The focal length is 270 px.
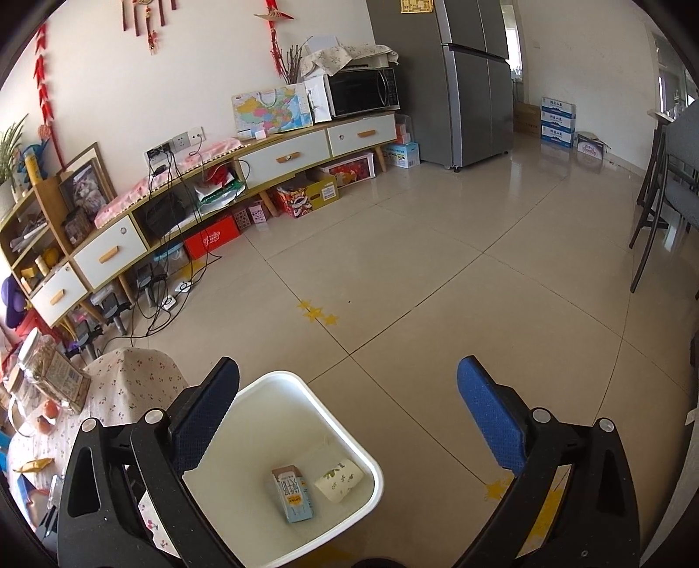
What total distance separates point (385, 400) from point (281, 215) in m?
1.09

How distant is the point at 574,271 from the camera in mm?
706

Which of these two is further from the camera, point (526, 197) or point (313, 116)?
point (313, 116)

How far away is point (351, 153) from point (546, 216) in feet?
3.53

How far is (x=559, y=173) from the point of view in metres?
1.36

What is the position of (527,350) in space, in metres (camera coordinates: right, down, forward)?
(0.447, 0.163, 0.558)

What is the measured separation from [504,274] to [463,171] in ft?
3.21

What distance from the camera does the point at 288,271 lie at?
3.171ft

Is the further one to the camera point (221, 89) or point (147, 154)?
point (221, 89)

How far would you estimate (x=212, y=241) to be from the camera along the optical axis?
3.898 feet

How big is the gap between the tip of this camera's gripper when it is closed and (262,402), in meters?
0.28

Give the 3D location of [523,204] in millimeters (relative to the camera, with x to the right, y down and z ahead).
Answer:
(851, -396, 1079)

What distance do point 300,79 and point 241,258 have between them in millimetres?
1045

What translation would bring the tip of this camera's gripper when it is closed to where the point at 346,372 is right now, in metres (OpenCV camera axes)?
(-0.010, 0.172, 0.493)

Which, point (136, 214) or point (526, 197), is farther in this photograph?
point (526, 197)

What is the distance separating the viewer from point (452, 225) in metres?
1.01

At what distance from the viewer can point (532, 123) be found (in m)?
2.17

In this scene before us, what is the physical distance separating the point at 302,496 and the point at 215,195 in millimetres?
1177

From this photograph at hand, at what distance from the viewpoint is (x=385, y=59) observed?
109.6cm

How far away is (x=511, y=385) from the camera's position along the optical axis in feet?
1.66

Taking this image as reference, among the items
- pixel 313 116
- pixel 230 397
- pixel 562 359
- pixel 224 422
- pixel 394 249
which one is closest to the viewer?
pixel 230 397

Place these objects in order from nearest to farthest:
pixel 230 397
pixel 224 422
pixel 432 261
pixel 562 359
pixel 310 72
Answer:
pixel 230 397, pixel 224 422, pixel 562 359, pixel 432 261, pixel 310 72

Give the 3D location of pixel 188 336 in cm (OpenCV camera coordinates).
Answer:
(-55.3, 17.6, 79.8)

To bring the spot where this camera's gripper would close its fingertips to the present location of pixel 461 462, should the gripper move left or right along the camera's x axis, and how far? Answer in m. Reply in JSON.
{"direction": "right", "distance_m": 0.219}

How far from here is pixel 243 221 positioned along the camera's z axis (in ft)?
4.23

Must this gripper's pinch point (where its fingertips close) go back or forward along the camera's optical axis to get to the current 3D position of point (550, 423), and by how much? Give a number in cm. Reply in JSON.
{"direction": "back", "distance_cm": 7.2}

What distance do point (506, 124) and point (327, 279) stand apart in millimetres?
1807
